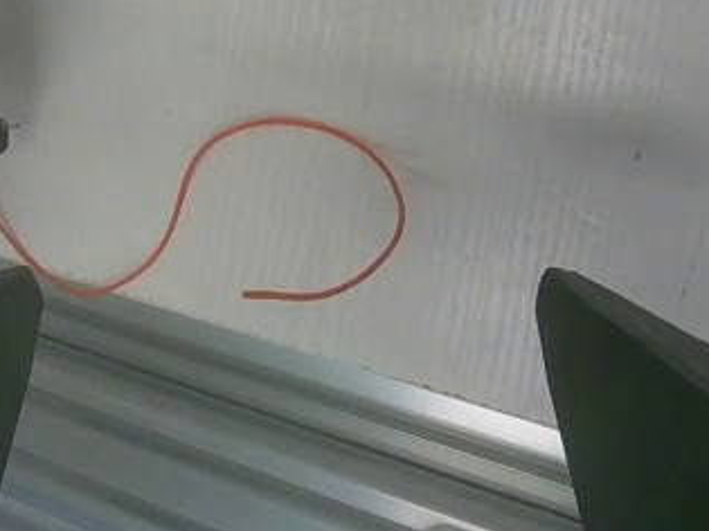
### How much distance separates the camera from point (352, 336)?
About 29.4 cm.

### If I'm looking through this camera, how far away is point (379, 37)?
About 26.6 cm.

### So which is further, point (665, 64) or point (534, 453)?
Point (534, 453).

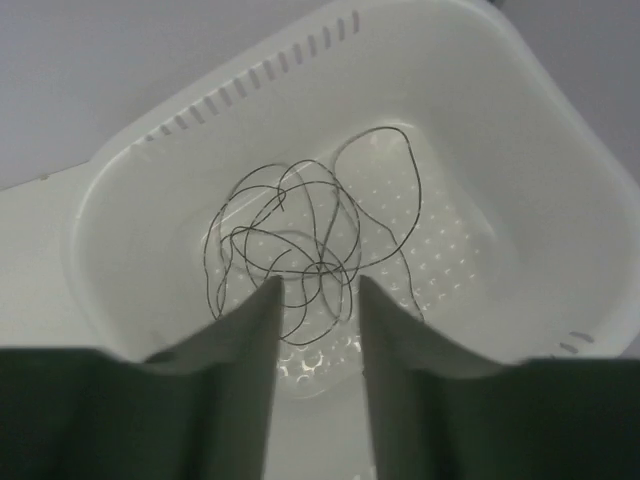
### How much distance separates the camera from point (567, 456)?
About 2.9 cm.

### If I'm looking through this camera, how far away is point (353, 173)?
About 42.8 cm.

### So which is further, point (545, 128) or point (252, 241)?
Point (252, 241).

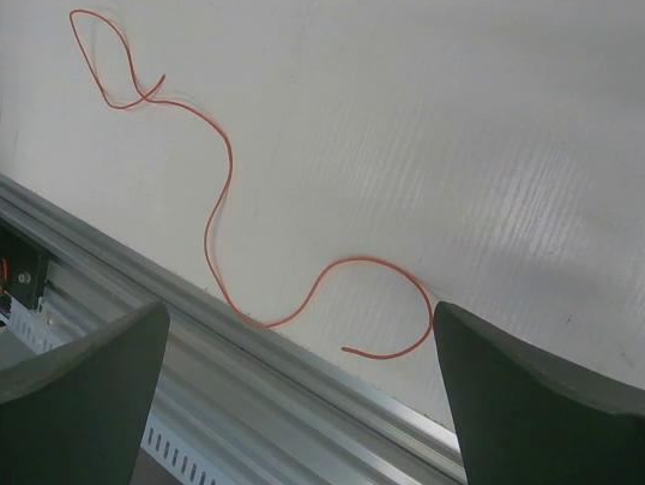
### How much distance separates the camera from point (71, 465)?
About 8.6 cm.

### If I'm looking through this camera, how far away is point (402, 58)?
About 28.0 cm.

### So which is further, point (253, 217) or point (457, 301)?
Point (253, 217).

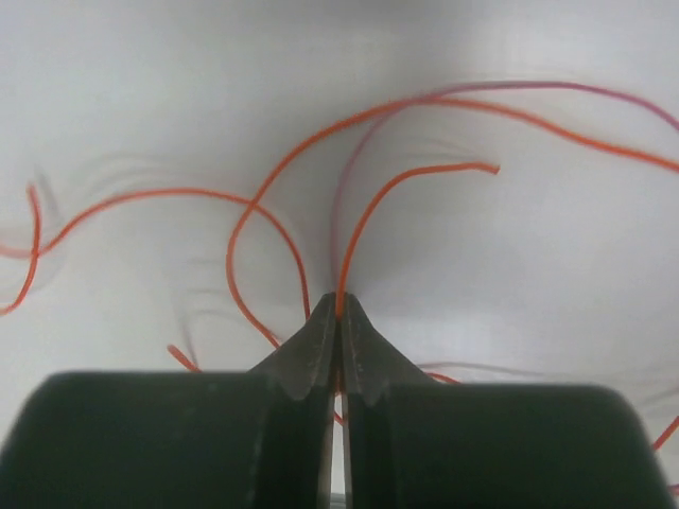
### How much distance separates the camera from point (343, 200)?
About 14.3 cm.

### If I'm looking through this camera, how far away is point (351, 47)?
About 12.2 cm.

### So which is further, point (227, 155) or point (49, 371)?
Point (49, 371).

